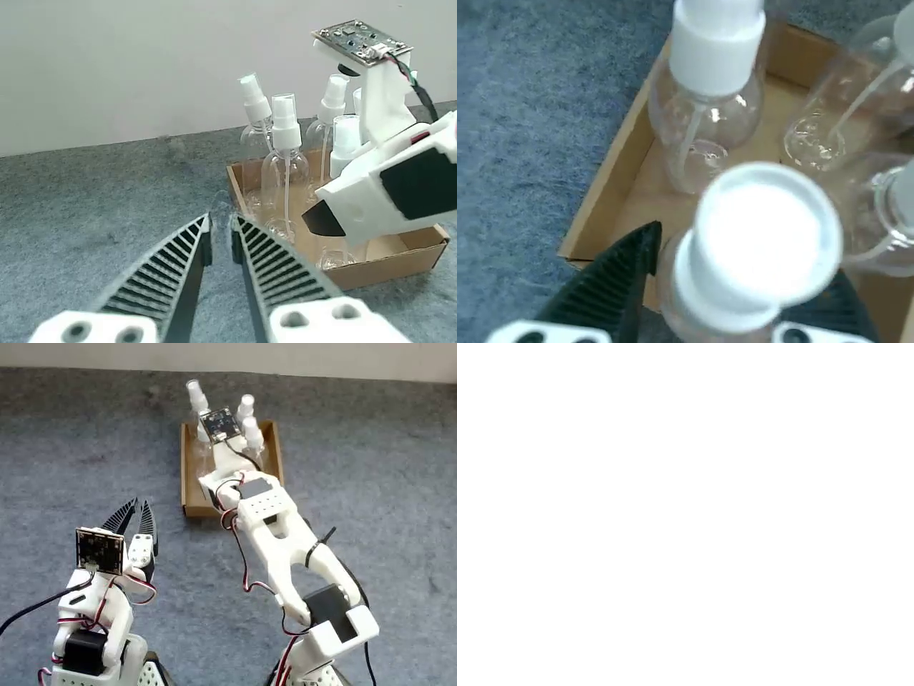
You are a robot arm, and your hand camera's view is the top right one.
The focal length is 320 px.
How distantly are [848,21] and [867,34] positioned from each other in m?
0.127

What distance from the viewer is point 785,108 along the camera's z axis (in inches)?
8.03

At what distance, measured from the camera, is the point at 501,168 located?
19.4cm

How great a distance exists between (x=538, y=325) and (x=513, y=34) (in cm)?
21.1

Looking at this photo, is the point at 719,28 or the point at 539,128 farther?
the point at 539,128

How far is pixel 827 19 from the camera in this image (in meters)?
0.220

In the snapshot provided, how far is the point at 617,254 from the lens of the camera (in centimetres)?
9.9

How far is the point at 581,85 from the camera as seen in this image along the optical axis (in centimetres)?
20.8

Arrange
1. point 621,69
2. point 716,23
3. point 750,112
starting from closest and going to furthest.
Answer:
point 716,23 → point 750,112 → point 621,69

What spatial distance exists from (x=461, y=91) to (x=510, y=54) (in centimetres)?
3.9

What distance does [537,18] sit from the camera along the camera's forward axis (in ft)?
0.720

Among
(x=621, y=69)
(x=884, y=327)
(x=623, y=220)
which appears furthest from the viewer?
(x=621, y=69)

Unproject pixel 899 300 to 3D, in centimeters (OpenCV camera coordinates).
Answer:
(9.2, 5.8, 14.4)

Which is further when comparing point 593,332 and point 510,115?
point 510,115

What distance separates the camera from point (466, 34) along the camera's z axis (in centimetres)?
21.6

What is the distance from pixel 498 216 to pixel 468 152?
0.046 m

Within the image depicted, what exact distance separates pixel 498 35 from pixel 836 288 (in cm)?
24.6

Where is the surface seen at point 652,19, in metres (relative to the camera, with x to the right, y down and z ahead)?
(-0.028, -0.104, 0.220)

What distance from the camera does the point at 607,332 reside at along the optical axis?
0.077 metres

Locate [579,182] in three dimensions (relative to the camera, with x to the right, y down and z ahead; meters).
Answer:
(-0.068, 0.006, 0.192)

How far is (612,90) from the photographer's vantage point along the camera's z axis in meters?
0.207

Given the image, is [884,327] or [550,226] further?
[550,226]
